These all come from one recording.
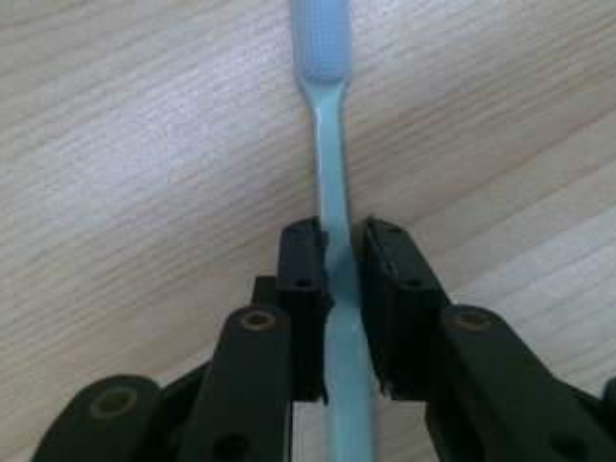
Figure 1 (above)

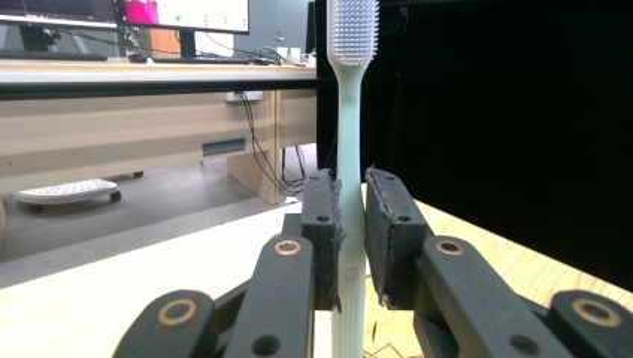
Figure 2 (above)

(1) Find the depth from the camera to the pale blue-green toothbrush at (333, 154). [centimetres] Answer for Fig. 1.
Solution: 10 cm.
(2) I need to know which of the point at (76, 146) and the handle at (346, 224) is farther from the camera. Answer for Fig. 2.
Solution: The point at (76, 146).
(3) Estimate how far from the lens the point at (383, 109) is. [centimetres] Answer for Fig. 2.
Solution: 153 cm.
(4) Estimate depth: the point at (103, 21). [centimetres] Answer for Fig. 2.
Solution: 139 cm.
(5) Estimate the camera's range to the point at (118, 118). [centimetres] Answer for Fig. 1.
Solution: 10 cm.
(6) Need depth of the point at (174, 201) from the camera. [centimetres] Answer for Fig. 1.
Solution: 11 cm.
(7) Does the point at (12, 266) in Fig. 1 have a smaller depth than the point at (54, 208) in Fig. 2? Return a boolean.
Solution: True
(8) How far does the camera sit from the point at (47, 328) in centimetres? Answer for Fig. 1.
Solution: 12 cm.
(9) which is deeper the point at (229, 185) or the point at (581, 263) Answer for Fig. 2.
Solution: The point at (229, 185).
